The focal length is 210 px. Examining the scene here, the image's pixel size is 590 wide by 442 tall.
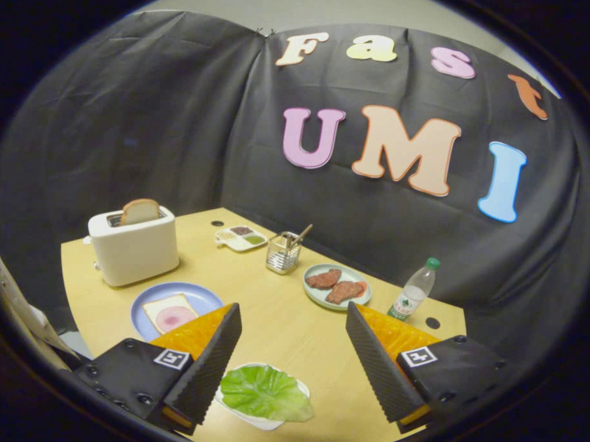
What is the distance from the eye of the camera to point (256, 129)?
971 millimetres

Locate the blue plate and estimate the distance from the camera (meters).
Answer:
(204, 296), 0.411 meters

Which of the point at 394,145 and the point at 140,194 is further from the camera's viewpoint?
the point at 140,194

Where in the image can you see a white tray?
[261,423]

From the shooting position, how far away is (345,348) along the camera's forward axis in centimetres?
36.0

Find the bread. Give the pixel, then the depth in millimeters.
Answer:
(170,312), 324 millimeters

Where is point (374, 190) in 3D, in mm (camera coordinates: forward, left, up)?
(719, -289, 128)

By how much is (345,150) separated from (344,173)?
10.1cm

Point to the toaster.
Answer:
(133, 252)

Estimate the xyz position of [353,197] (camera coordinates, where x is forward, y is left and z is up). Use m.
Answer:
(0.775, -0.223, 0.103)

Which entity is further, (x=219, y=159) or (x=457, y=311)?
(x=219, y=159)

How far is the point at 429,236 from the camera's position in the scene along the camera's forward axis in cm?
62.6

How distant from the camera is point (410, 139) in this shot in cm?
59.6

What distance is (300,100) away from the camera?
803mm

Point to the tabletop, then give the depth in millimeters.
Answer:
[281,320], 419 millimeters

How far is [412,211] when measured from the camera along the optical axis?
65.1cm

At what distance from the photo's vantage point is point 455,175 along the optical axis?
0.54 m

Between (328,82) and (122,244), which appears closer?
(122,244)

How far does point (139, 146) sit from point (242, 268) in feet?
2.53

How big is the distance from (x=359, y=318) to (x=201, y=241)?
67.7 cm

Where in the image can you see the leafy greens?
(265, 392)

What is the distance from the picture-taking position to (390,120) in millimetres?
616

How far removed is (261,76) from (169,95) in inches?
20.13
